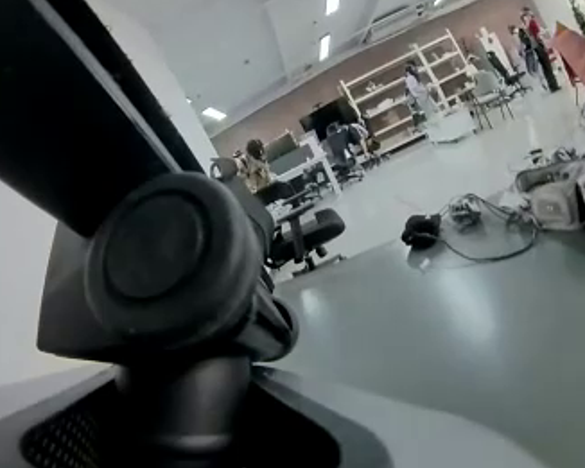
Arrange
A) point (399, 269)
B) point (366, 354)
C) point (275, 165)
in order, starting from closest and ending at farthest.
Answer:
point (366, 354) → point (399, 269) → point (275, 165)

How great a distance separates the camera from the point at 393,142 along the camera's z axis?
6513 mm

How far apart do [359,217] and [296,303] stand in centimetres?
216.4

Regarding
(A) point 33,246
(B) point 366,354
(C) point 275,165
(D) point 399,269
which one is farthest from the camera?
(C) point 275,165

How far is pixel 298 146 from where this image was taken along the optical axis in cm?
441.6

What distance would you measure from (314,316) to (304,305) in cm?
12.8

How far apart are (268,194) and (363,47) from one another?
5803 millimetres

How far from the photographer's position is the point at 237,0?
107.31 inches

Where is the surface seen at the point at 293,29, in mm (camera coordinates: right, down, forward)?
(247, -3330, 4034)

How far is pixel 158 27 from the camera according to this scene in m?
2.342

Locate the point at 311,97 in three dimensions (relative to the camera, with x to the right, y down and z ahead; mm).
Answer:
(582, -3154, 6258)

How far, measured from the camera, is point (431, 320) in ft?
2.813

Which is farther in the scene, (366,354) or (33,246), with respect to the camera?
(366,354)

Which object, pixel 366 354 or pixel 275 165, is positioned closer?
pixel 366 354

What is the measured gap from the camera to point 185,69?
3514 mm

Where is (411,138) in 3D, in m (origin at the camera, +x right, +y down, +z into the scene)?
(2.848, -2.136, 6.423)

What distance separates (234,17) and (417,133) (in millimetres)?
4904

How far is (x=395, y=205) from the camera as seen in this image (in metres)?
3.114

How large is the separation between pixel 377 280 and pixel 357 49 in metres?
6.847

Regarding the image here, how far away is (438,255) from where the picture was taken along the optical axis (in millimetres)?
1174

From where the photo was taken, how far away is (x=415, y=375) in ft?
2.252

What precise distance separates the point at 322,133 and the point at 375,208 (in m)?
3.667
